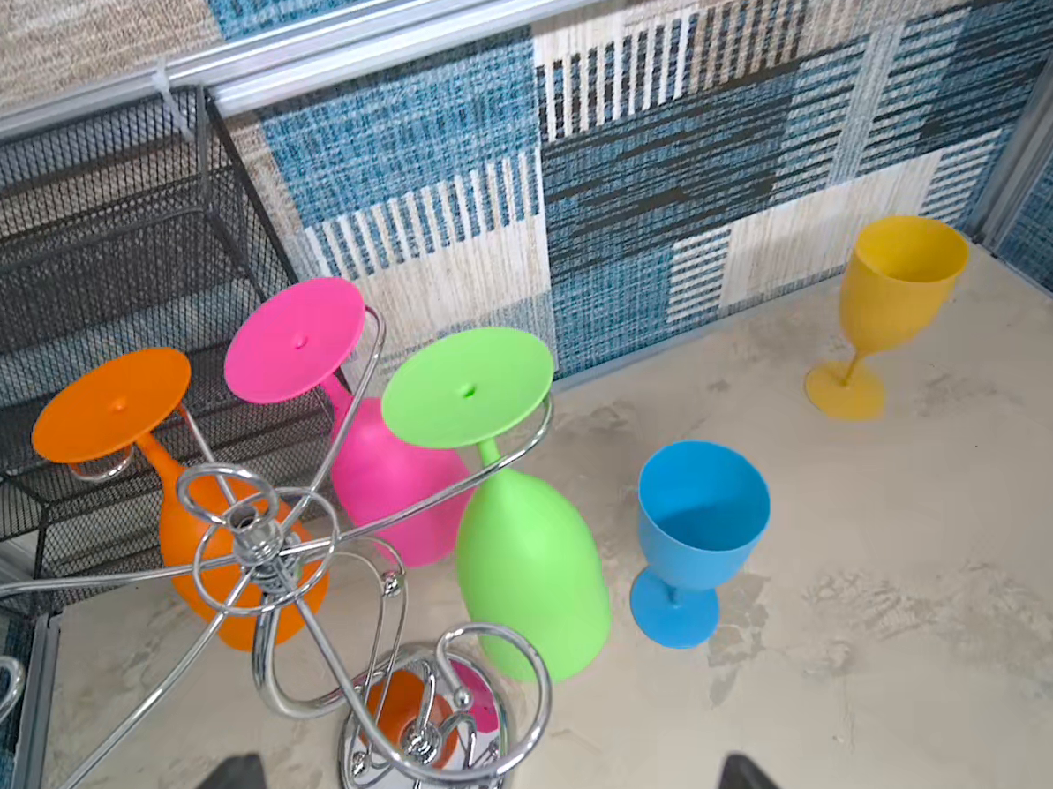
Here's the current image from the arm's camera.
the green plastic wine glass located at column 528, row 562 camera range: 28.8 cm
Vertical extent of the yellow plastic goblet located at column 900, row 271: 16.7 cm
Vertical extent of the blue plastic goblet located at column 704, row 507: 16.8 cm
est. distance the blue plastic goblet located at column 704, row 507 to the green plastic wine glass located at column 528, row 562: 21.4 cm
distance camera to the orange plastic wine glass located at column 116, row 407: 28.5 cm
